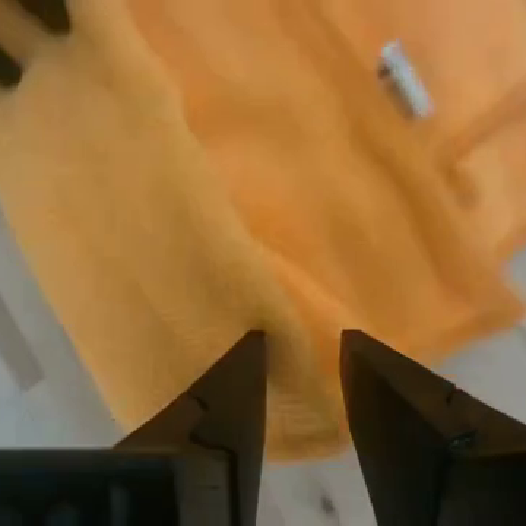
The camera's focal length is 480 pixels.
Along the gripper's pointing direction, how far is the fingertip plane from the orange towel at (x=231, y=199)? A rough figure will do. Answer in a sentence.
In the gripper's forward direction, the gap from the tips to the orange towel at (x=231, y=199) measures 3 cm.

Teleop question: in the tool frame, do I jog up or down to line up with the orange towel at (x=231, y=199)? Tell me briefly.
Move the gripper up.

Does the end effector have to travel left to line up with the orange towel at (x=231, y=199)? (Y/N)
Y.

